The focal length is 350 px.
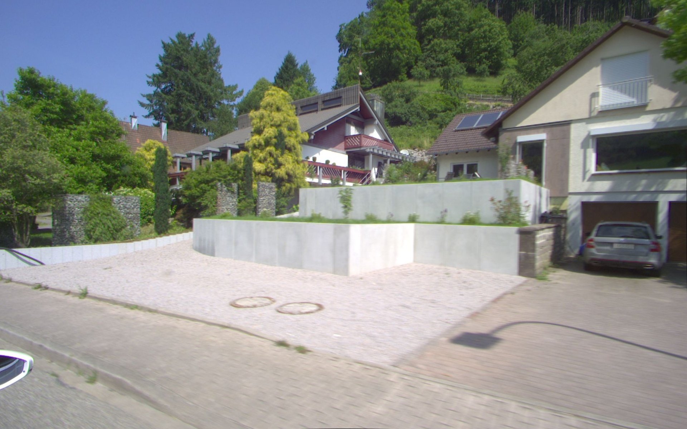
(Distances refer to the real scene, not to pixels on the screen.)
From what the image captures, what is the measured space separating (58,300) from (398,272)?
7053 mm

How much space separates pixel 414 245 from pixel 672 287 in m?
6.10

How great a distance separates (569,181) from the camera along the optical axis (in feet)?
47.1

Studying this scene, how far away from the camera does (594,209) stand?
1420cm

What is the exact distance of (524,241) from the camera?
9.00 m

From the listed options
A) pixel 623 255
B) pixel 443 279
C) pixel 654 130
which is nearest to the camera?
pixel 443 279

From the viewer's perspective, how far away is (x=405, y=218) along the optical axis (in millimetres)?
12960

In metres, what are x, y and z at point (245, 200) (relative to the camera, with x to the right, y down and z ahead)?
(-4.62, -0.92, 16.54)

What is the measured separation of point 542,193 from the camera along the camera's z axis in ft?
43.5

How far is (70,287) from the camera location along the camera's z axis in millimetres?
7205

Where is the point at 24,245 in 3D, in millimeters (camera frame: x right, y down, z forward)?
(-9866, 726, 10859)

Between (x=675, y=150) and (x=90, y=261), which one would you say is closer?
(x=90, y=261)

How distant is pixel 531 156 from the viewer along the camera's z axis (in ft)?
62.9

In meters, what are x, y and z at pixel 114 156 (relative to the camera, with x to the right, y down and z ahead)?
(-13.35, -3.60, 20.47)

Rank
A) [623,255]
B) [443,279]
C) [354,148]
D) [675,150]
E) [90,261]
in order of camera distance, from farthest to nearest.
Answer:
[354,148]
[675,150]
[90,261]
[623,255]
[443,279]

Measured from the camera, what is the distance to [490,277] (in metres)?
8.89

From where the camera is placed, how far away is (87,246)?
11.3 m

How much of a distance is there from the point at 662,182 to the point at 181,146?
4751 centimetres

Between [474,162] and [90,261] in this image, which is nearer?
[90,261]

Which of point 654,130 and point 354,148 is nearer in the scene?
point 654,130

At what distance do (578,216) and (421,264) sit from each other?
8.24 metres

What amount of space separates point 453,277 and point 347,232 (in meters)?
2.86

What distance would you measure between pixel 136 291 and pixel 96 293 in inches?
25.9
